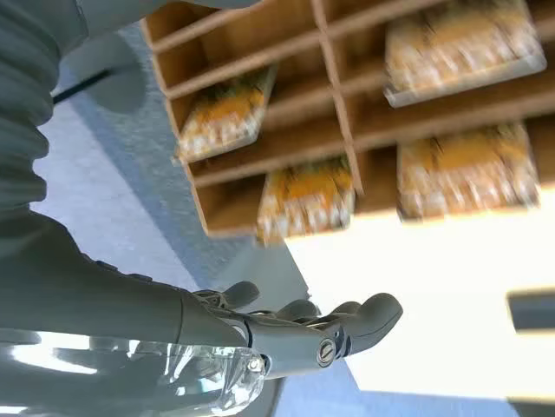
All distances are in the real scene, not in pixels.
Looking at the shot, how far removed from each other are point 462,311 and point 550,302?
7.6 centimetres

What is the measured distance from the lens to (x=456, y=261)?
0.33 m

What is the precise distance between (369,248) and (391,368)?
8.04 inches

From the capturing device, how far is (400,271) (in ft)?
1.16

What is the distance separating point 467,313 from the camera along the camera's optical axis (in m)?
0.36

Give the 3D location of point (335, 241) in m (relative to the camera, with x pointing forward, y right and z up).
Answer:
(0.351, 0.055, -0.032)

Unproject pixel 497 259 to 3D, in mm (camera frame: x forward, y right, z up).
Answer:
(315, 193, -44)

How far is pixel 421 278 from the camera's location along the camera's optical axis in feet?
1.15

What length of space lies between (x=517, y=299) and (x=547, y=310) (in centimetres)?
2.8

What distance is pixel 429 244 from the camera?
324 mm

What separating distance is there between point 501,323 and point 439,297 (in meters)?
0.07

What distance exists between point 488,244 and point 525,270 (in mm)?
46

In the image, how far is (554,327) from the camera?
0.33m

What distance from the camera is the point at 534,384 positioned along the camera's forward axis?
40.4 centimetres

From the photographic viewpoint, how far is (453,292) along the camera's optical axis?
351 mm

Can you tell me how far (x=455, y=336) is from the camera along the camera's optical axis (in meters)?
0.39

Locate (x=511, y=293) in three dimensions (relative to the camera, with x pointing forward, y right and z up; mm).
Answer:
(333, 217, -79)
